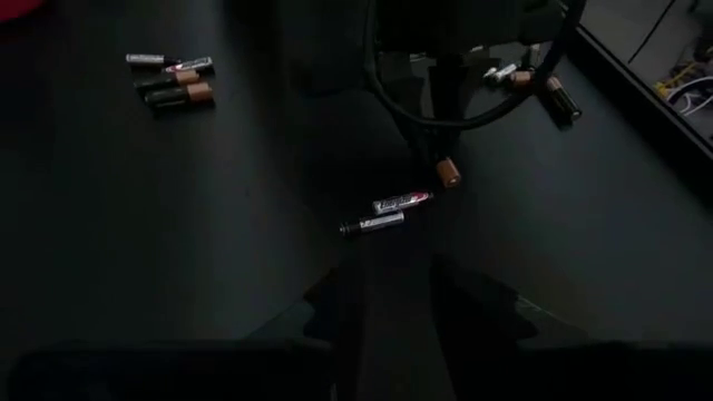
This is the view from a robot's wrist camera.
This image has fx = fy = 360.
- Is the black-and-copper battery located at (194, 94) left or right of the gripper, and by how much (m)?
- 0.145m left
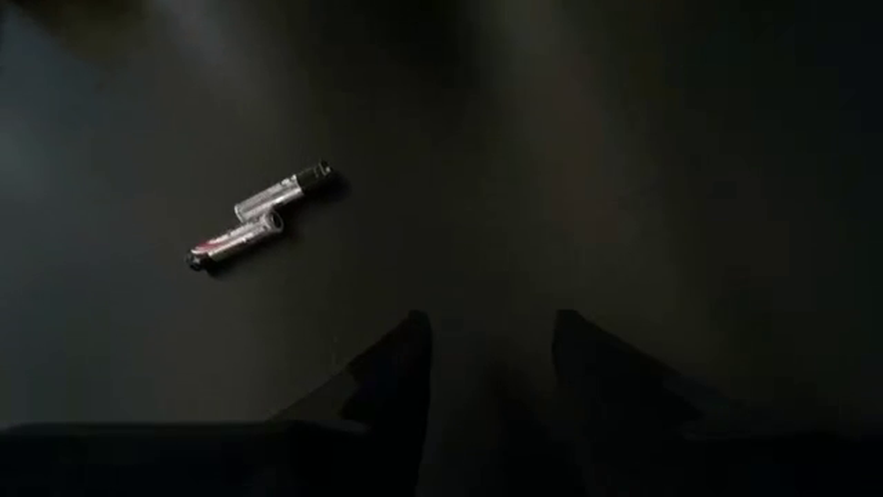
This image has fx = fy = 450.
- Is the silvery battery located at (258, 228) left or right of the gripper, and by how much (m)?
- 0.084m left
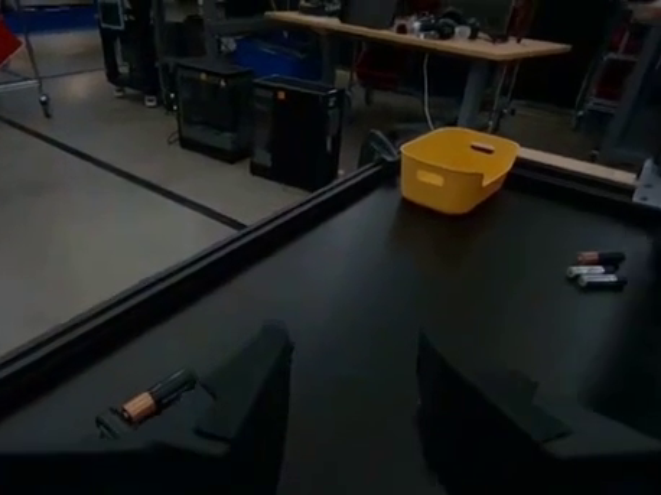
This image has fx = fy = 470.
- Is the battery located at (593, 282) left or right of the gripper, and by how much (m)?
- 0.258m right
